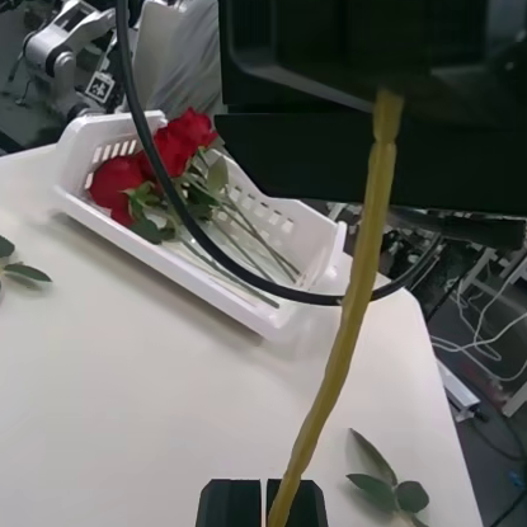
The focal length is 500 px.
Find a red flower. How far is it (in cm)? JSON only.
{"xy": [109, 184], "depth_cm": 66.4}
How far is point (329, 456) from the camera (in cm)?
50.0
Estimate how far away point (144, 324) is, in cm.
53.1
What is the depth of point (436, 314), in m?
3.366
